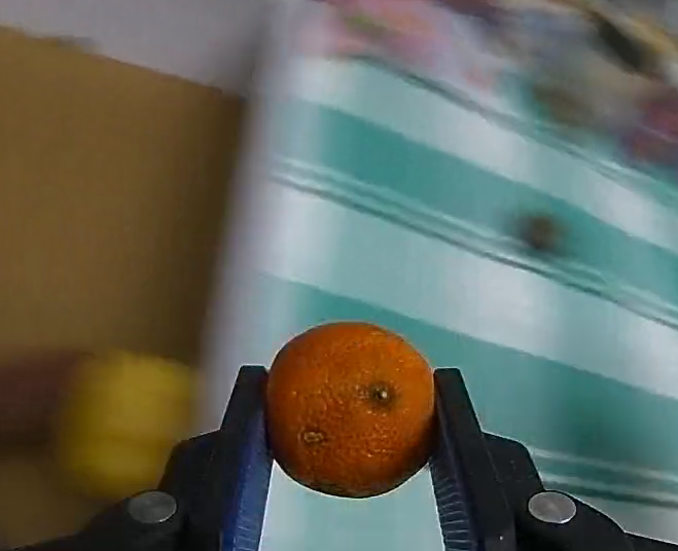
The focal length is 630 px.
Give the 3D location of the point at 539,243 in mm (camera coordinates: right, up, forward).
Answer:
(160, 24, 489)

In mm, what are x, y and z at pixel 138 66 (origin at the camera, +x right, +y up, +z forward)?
(-144, 147, 420)

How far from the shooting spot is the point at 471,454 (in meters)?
0.094

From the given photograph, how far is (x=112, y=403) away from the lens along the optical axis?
0.759ft

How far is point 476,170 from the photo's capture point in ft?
1.695

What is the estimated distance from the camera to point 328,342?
11.2 cm

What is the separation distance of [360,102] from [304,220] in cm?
14.8

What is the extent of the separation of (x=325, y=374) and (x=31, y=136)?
0.321 meters

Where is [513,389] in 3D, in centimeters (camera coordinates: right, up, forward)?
(11.3, -7.5, 40.0)

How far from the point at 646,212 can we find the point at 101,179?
0.520 metres

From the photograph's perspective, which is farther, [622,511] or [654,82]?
[654,82]

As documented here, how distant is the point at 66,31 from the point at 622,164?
56.0cm

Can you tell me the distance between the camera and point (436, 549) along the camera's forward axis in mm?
317

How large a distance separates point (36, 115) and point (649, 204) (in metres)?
0.581

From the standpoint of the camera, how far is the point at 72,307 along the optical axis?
0.307m

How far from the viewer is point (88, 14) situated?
0.389 metres

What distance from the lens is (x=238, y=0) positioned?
1.256 feet

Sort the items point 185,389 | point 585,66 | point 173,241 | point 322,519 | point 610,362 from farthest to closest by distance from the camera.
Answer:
point 585,66 → point 610,362 → point 173,241 → point 322,519 → point 185,389

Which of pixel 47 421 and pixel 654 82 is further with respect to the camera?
pixel 654 82

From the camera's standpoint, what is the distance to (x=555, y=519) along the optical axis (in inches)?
3.07

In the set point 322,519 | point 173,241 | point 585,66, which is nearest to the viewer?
point 322,519

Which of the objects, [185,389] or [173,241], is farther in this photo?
[173,241]

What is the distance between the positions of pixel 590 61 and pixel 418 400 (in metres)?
0.553
